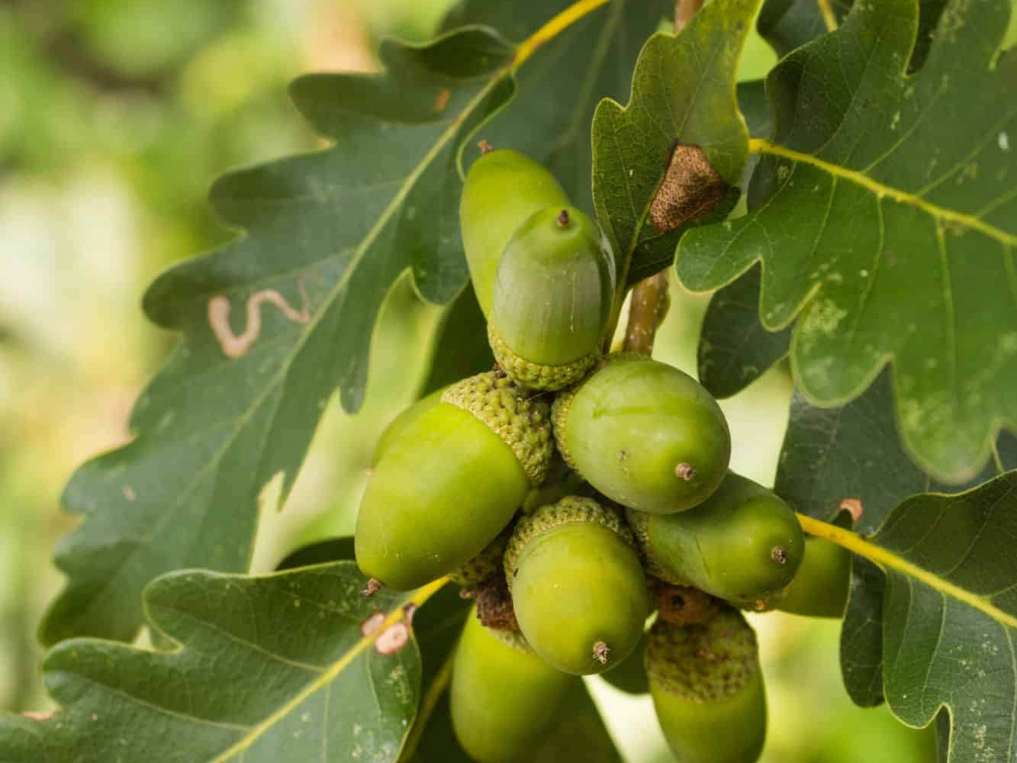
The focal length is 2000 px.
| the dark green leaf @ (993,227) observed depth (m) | 0.197 |
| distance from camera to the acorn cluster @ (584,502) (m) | 0.219 |
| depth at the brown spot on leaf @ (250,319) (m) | 0.266 |
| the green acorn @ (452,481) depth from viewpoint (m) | 0.209 |
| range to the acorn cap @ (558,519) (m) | 0.216 |
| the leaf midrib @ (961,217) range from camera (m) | 0.201 |
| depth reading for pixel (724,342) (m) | 0.242 |
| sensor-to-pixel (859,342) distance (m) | 0.202 |
